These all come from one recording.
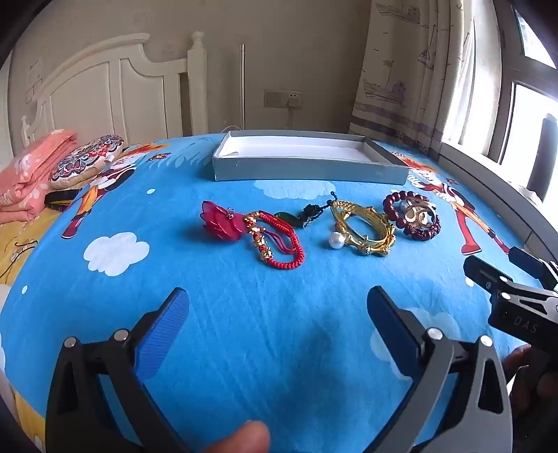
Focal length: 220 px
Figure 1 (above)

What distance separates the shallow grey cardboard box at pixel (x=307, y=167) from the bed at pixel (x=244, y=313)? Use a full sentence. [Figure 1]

The direct distance between the shallow grey cardboard box at pixel (x=307, y=167) and the bed at pixel (x=244, y=313) works out to 202 mm.

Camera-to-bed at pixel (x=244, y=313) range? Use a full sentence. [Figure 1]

In camera coordinates, the bed at pixel (x=244, y=313) has a depth of 130 mm.

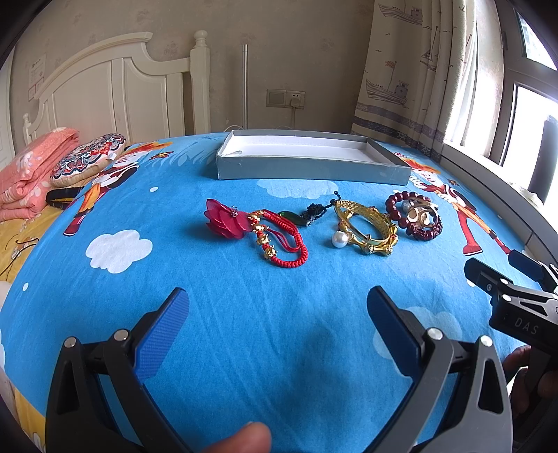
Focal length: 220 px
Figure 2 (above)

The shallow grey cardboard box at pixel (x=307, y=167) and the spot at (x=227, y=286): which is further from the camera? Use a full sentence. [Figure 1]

Of the shallow grey cardboard box at pixel (x=307, y=167) and the spot at (x=227, y=286), the more remote from the camera is the shallow grey cardboard box at pixel (x=307, y=167).

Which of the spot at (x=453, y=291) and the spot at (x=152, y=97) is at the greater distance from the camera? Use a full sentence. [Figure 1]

Comparing the spot at (x=453, y=291) with the spot at (x=152, y=97), the object at greater depth is the spot at (x=152, y=97).

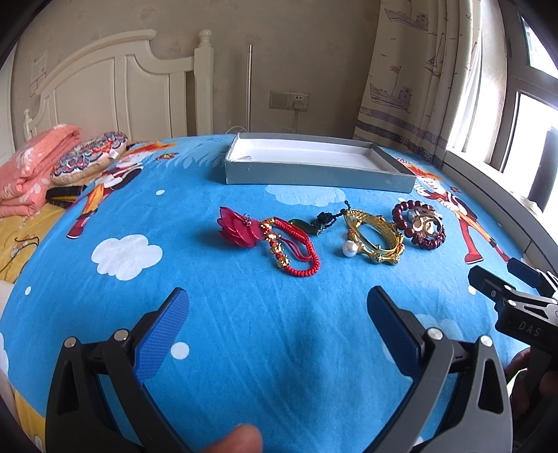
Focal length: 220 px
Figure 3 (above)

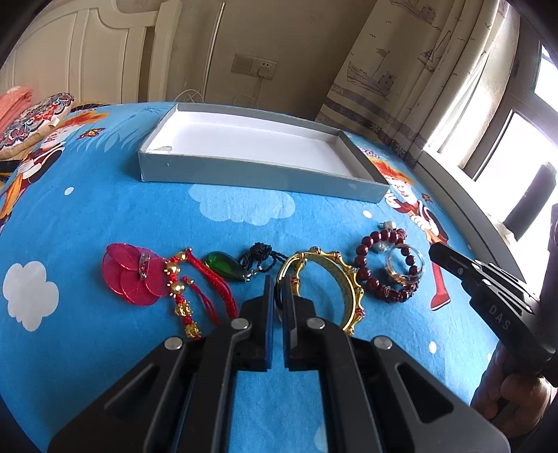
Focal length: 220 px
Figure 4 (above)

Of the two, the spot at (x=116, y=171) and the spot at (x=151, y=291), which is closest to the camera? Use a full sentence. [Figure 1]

Of the spot at (x=116, y=171) and the spot at (x=151, y=291), the shallower in depth is the spot at (x=151, y=291).

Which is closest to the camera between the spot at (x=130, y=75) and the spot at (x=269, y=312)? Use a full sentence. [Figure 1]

For the spot at (x=130, y=75) versus the spot at (x=269, y=312), closer to the camera is the spot at (x=269, y=312).

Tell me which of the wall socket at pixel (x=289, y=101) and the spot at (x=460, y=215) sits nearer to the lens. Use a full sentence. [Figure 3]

Between the wall socket at pixel (x=289, y=101) and the spot at (x=460, y=215), the one more in the foreground is the spot at (x=460, y=215).

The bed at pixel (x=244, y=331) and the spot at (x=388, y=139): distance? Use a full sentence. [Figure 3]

A straight line from the bed at pixel (x=244, y=331) to the spot at (x=388, y=139) would be 774 mm long.

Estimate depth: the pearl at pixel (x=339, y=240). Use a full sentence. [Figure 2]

The camera is separated from the pearl at pixel (x=339, y=240) by 175 mm.

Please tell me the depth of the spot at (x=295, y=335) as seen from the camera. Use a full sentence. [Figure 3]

The spot at (x=295, y=335) has a depth from the camera of 125 mm.

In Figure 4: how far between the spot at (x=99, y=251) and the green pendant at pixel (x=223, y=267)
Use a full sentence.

The green pendant at pixel (x=223, y=267) lies at a distance from the spot at (x=99, y=251) of about 100 mm.

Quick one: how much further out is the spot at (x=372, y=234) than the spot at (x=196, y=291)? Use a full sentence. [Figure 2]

The depth gap between the spot at (x=196, y=291) and the farther spot at (x=372, y=234) is 57 mm.

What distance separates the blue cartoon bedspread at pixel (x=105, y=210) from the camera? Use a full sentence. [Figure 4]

Along the camera's viewing axis, the blue cartoon bedspread at pixel (x=105, y=210) is 144 mm out.

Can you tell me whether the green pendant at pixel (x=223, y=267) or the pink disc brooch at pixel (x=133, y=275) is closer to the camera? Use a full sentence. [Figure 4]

Of the two, the green pendant at pixel (x=223, y=267) and the pink disc brooch at pixel (x=133, y=275), the one nearest the camera is the pink disc brooch.

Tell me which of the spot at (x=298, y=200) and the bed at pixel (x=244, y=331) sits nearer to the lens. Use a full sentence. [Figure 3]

Of the spot at (x=298, y=200) and the bed at pixel (x=244, y=331), nearest the camera position is the bed at pixel (x=244, y=331).

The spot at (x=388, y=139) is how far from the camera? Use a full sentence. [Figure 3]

From where the picture was taken, the spot at (x=388, y=139) is about 650 mm away.

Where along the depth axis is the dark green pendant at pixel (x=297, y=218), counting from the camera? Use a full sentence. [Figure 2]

Seen from the camera, the dark green pendant at pixel (x=297, y=218) lies at a depth of 205 mm.

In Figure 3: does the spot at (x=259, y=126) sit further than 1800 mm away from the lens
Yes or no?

no

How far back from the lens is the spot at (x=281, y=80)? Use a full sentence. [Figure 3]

From the look of it, the spot at (x=281, y=80) is 793 mm from the camera.

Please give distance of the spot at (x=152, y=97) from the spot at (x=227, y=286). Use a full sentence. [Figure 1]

The straight-line distance between the spot at (x=152, y=97) and the spot at (x=227, y=286) is 1018 mm.

